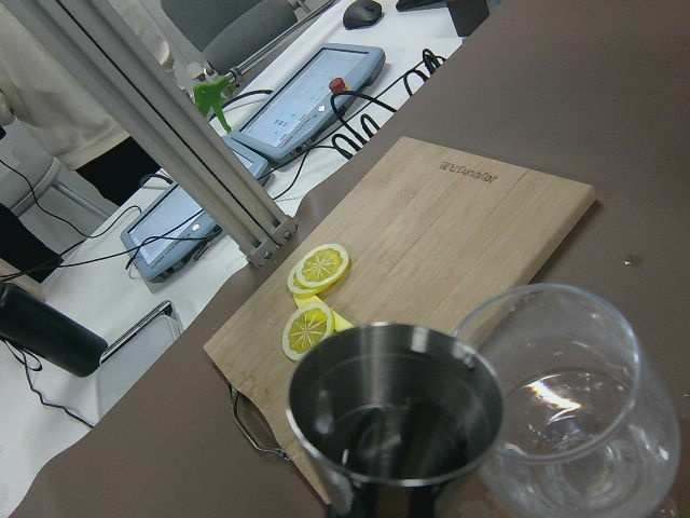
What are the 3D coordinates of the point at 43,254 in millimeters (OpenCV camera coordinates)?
(-840, -22, 1392)

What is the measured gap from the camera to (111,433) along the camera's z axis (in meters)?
0.542

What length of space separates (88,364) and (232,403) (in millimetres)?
453

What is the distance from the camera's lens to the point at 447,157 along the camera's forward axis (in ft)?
1.722

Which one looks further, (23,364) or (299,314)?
(23,364)

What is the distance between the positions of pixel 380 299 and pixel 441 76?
0.358 meters

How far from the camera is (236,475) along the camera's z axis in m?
0.432

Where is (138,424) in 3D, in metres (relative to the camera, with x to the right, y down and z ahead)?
(-0.219, 0.172, 0.530)

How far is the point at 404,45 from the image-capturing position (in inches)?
38.05

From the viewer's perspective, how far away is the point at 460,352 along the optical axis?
0.575ft

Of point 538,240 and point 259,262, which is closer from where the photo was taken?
point 538,240

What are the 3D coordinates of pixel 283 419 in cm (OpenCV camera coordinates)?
(-5.3, 13.2, 42.2)

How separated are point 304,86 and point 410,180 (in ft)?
1.862

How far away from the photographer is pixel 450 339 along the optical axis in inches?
7.01

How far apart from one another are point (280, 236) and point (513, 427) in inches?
16.13

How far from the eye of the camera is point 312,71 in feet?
3.392

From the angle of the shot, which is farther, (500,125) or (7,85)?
(7,85)

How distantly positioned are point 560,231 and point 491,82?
265 mm

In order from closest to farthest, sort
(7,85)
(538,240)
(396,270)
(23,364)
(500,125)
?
1. (538,240)
2. (396,270)
3. (500,125)
4. (23,364)
5. (7,85)

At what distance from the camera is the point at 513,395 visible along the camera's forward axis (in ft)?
0.691

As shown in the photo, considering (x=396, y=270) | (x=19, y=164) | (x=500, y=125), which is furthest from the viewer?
(x=19, y=164)

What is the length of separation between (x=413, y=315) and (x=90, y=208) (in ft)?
6.165

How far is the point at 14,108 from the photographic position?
46.33 inches
